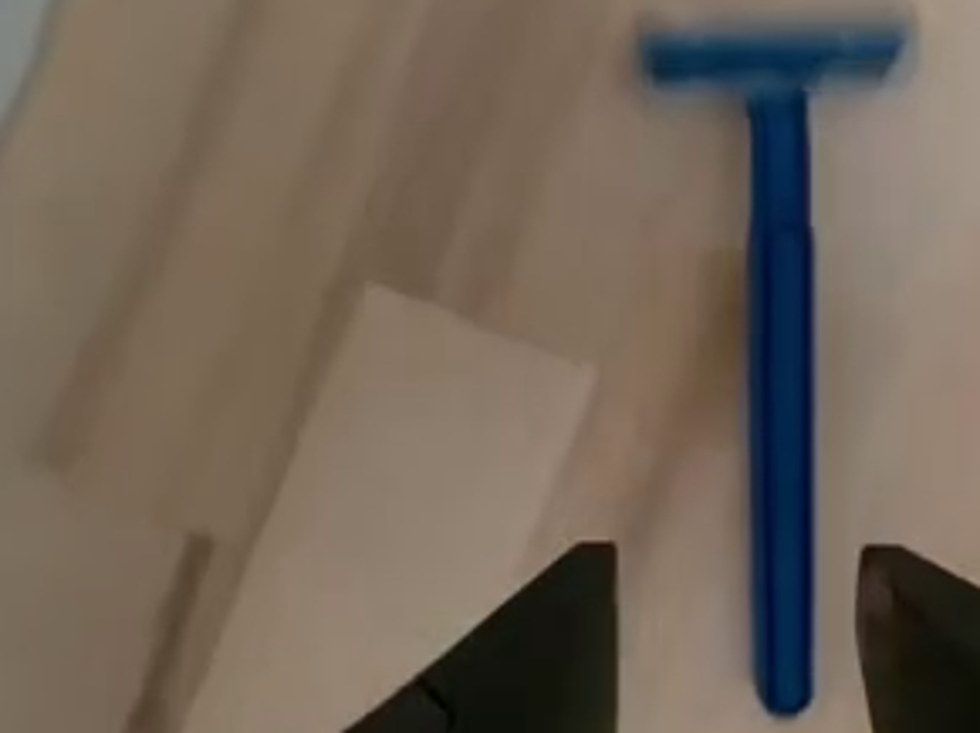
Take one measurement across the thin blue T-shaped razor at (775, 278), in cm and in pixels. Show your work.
True size ≈ 11.3 cm
Edge pixels: (775, 25), (775, 714)
Size in pixels = 714 - 25 = 689 px
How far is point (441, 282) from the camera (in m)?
0.176
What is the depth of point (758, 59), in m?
0.164
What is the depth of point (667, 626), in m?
0.191
